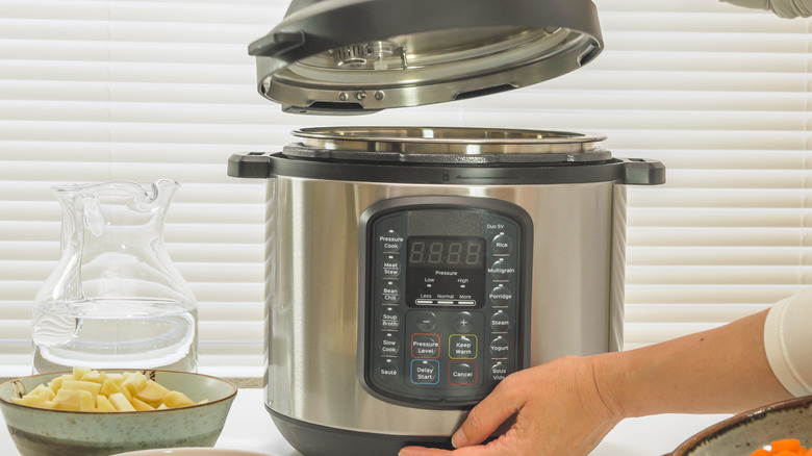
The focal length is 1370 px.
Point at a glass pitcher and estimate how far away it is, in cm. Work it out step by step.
Position in the image: (113, 285)
Edge pixels: (113, 366), (116, 183)
Apparent size = sqrt((116 - 113)^2 + (366 - 183)^2) = 183 px
Real size: about 15.7 cm
Depth = focal length * real size / apparent size = 1370 * 15.7 / 183 = 117.5 cm
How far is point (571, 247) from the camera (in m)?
1.074
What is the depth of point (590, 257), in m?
1.084
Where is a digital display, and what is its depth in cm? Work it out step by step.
Position in the image: (446, 252)
Edge pixels: (408, 252), (484, 252)
Apparent size = 484 - 408 = 76 px
Real size: about 5.9 cm
Depth = focal length * real size / apparent size = 1370 * 5.9 / 76 = 106.4 cm
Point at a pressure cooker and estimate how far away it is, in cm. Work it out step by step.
Position in the image: (432, 271)
Edge pixels: (267, 349), (663, 168)
Apparent size = sqrt((663 - 267)^2 + (349 - 168)^2) = 435 px
Real size: about 33.9 cm
Depth = focal length * real size / apparent size = 1370 * 33.9 / 435 = 106.8 cm
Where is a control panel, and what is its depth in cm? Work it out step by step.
Position in the image: (443, 298)
Edge pixels: (425, 406), (460, 198)
Apparent size = sqrt((460 - 425)^2 + (406 - 198)^2) = 211 px
Real size: about 16.3 cm
Depth = focal length * real size / apparent size = 1370 * 16.3 / 211 = 105.8 cm
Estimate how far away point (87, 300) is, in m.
1.178
